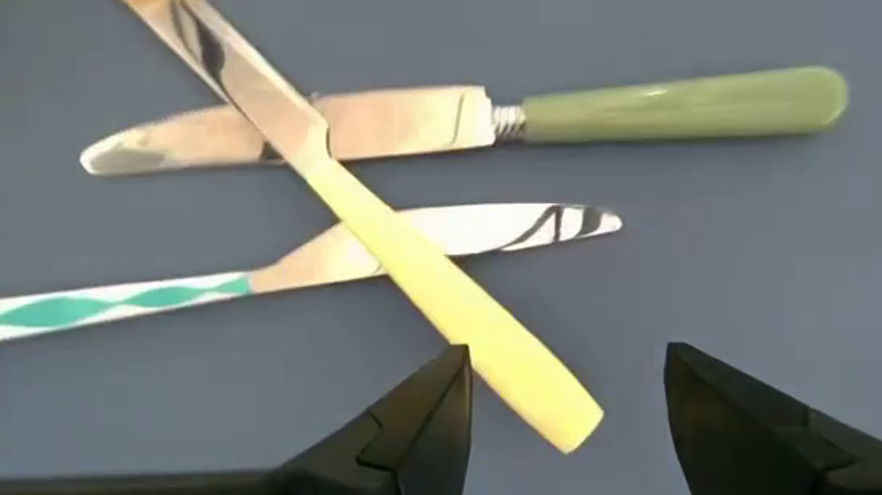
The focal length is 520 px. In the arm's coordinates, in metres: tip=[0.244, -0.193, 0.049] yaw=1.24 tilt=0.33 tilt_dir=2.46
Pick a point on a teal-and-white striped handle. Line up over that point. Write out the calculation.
Teal-and-white striped handle: at (55, 311)
Spot straight below the gripper: (527, 339)
Gap right in the picture ~ -0.138 m
Gap up in the picture ~ 0.009 m
Picture right, in the arm's axes = (cos(yaw), sin(yaw)) = (cos(1.24), sin(1.24)) = (0.325, 0.946)
Picture up, in the arm's axes = (-sin(yaw), cos(yaw)) = (-0.946, 0.325)
Move = gap right * picture right + gap up * picture up = -0.138 * (0.325, 0.946) + 0.009 * (-0.946, 0.325) = (-0.053, -0.128) m
Target = tip + move = (0.244, -0.193) + (-0.053, -0.128) = (0.191, -0.321) m
Length of the move = sqrt((-0.053)**2 + (-0.128)**2) = 0.139 m
Lined up before moving (within 0.02 m)? 0.139 >= 0.02, so no
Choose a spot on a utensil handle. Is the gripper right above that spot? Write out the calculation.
Utensil handle: at (789, 101)
Spot straight below the gripper: (527, 339)
Gap right in the picture ~ 0.084 m
Gap up in the picture ~ 0.074 m
Picture right, in the arm's axes = (cos(yaw), sin(yaw)) = (cos(1.24), sin(1.24)) = (0.325, 0.946)
Picture up, in the arm's axes = (-sin(yaw), cos(yaw)) = (-0.946, 0.325)
Move = gap right * picture right + gap up * picture up = 0.084 * (0.325, 0.946) + 0.074 * (-0.946, 0.325) = (-0.043, 0.104) m
Target = tip + move = (0.244, -0.193) + (-0.043, 0.104) = (0.201, -0.089) m
Length of the move = sqrt((-0.043)**2 + 0.104**2) = 0.113 m
Lined up (within 0.02 m)? 0.113 >= 0.02, so no
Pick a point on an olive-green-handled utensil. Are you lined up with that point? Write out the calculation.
Olive-green-handled utensil: at (436, 119)
Spot straight below the gripper: (527, 339)
Gap right in the picture ~ -0.027 m
Gap up in the picture ~ 0.067 m
Picture right, in the arm's axes = (cos(yaw), sin(yaw)) = (cos(1.24), sin(1.24)) = (0.325, 0.946)
Picture up, in the arm's axes = (-sin(yaw), cos(yaw)) = (-0.946, 0.325)
Move = gap right * picture right + gap up * picture up = -0.027 * (0.325, 0.946) + 0.067 * (-0.946, 0.325) = (-0.072, -0.004) m
Target = tip + move = (0.244, -0.193) + (-0.072, -0.004) = (0.172, -0.197) m
Length of the move = sqrt((-0.072)**2 + (-0.004)**2) = 0.072 m
Lined up (within 0.02 m)? 0.072 >= 0.02, so no
